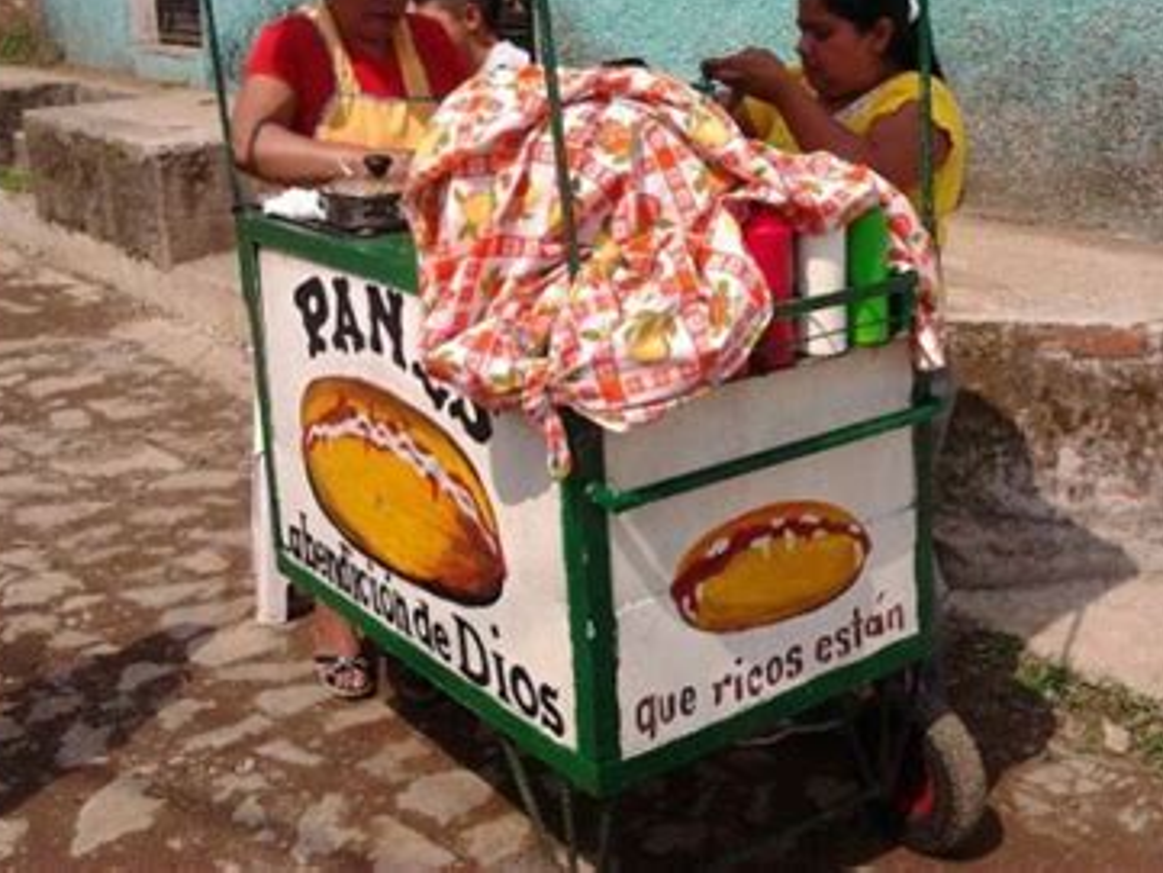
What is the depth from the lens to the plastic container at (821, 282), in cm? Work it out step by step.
Opposite edges: (820, 232), (824, 357)
Actual size parallel to the image plane ~ 19.0 cm
Size in the image = sqrt((824 - 820)**2 + (357 - 232)**2) = 125 px
Focal length ~ 1490 px
Depth = focal length * actual size / size in the image = 1490 * 19.0 / 125 = 226.5 cm
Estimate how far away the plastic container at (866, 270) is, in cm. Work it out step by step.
Opposite edges: (867, 212), (871, 347)
Actual size parallel to the image plane ~ 21.0 cm
Size in the image = sqrt((871 - 867)**2 + (347 - 212)**2) = 135 px
Depth = focal length * actual size / size in the image = 1490 * 21.0 / 135 = 231.8 cm
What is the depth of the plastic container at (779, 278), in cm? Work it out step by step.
Opposite edges: (768, 209), (773, 371)
Actual size parallel to the image plane ~ 24.2 cm
Size in the image = sqrt((773 - 768)**2 + (371 - 209)**2) = 162 px
Depth = focal length * actual size / size in the image = 1490 * 24.2 / 162 = 222.6 cm
